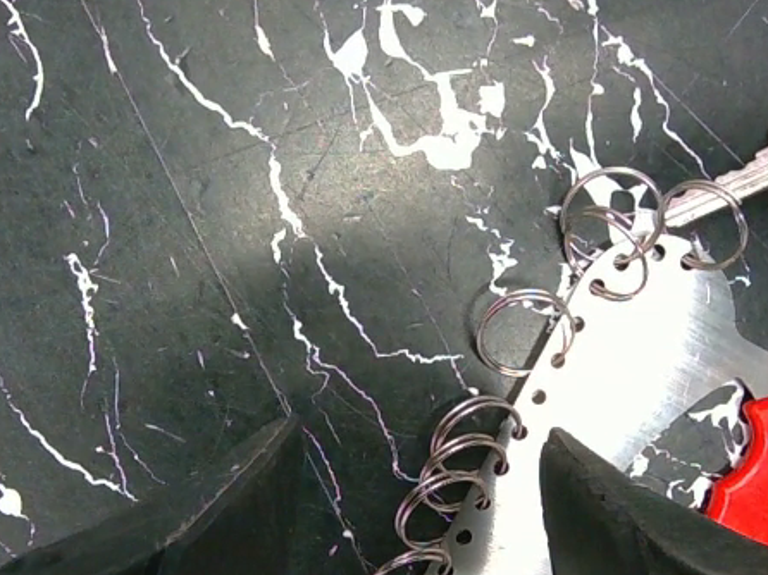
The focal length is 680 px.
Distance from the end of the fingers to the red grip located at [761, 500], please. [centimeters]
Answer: 9.7 cm
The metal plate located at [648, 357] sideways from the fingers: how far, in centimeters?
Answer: right by 5.7 cm
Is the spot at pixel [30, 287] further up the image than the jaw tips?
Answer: yes
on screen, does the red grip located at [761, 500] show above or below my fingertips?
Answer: below
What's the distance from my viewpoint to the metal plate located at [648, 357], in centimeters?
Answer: 16.9 cm
